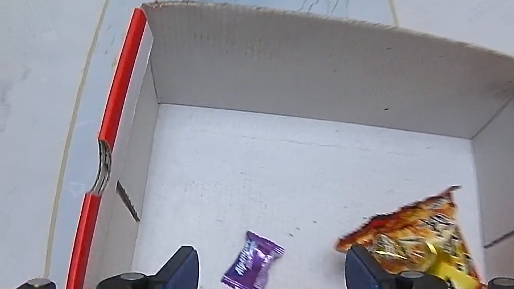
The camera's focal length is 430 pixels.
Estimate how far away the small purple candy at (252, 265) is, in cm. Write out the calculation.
Actual size ≈ 2.4 cm
Endpoints: (237, 257), (268, 274)
Size in the image = √((268 − 237)² + (274 − 257)²) = 35 px
Depth = focal length × actual size / size in the image = 430 × 2.4 / 35 = 29.5 cm
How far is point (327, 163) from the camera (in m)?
0.325
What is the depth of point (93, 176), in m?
0.299
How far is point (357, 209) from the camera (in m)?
0.312
